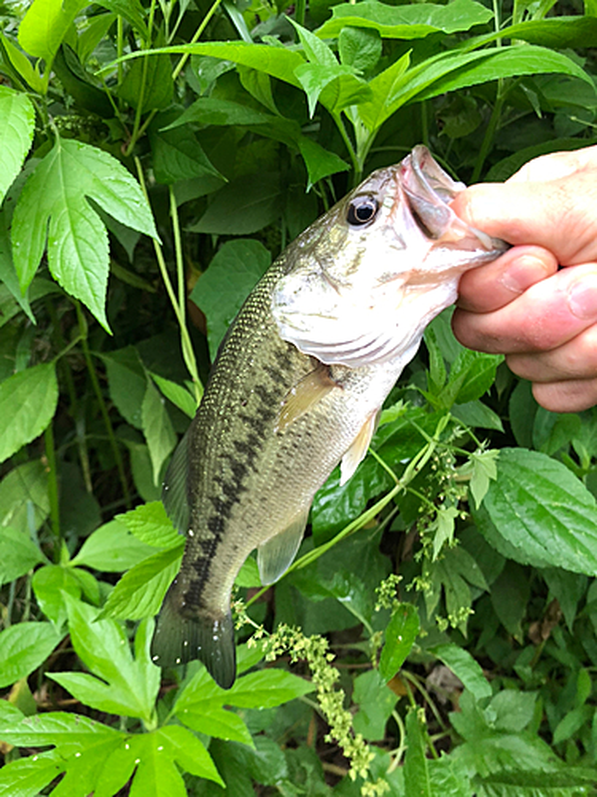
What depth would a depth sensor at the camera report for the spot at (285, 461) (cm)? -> 30.7 centimeters.
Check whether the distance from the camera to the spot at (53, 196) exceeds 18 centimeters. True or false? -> True.
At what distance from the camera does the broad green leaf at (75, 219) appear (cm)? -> 31.3 centimeters.
